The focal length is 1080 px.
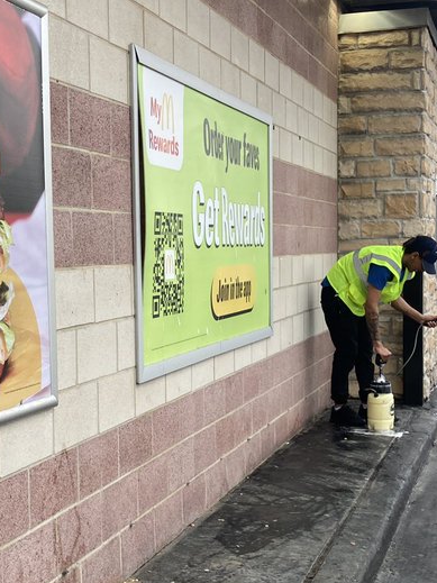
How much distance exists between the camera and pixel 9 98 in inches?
154

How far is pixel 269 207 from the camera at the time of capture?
27.1 feet

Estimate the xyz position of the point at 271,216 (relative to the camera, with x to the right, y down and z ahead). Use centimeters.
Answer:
(40, -57, 836)

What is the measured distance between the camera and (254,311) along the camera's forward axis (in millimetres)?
7783

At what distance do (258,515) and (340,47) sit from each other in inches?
248

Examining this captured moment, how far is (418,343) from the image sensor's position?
1111cm

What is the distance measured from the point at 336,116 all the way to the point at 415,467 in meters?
4.31

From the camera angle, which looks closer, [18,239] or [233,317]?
[18,239]

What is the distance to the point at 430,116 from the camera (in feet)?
39.7

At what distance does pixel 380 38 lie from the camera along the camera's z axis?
37.2ft

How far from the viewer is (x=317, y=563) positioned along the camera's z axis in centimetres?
564

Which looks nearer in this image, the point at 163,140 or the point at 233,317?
the point at 163,140

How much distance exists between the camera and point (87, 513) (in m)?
4.72

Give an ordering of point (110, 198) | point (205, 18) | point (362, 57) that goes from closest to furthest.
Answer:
point (110, 198), point (205, 18), point (362, 57)

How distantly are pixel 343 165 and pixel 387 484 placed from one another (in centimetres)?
474

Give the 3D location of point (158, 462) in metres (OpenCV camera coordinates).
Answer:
(-0.32, 0.91, 5.70)

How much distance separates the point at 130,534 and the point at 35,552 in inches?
45.0

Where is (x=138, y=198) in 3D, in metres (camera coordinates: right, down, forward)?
(-0.40, -0.46, 5.34)

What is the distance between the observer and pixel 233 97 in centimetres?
715

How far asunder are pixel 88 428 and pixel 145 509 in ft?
3.09

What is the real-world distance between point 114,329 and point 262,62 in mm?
3661

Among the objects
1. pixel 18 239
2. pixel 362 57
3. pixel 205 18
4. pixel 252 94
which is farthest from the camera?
pixel 362 57

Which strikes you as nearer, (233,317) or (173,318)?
(173,318)
